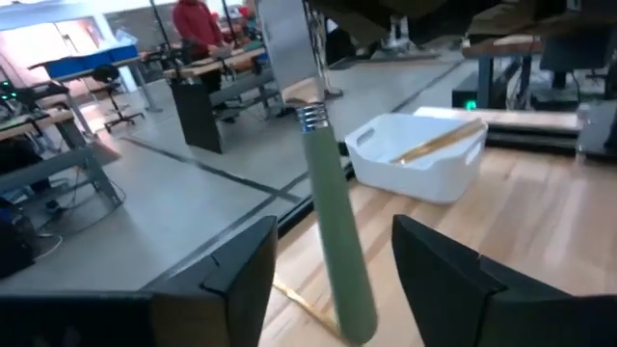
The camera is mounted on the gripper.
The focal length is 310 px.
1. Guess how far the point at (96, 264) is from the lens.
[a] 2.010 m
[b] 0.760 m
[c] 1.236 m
a
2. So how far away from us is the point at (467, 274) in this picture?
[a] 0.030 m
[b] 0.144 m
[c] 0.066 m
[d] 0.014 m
c
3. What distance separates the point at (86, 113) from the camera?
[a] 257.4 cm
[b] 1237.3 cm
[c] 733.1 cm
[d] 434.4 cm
d
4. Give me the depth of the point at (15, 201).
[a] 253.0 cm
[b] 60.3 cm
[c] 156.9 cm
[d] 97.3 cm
a
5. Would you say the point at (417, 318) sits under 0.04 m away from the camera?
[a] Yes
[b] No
b
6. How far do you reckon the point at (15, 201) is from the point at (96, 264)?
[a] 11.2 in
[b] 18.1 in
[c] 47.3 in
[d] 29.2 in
c
